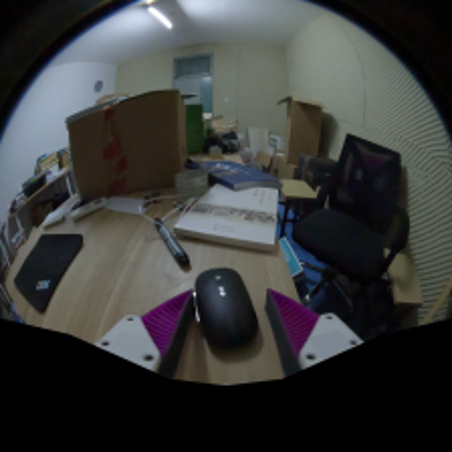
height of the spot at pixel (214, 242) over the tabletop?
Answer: ~0.0 cm.
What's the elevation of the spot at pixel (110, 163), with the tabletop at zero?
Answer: ~10.9 cm.
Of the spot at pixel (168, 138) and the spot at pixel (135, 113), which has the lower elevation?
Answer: The spot at pixel (168, 138).
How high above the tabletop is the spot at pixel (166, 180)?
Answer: ~2.0 cm.
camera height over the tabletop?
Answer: ~18.3 cm.
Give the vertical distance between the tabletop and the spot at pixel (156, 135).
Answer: ~16.5 cm.
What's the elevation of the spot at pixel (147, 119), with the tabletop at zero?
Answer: ~21.9 cm.
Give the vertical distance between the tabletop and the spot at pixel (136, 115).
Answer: ~23.8 cm.
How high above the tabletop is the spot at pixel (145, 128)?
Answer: ~19.3 cm.
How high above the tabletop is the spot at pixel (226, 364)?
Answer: ~0.0 cm.
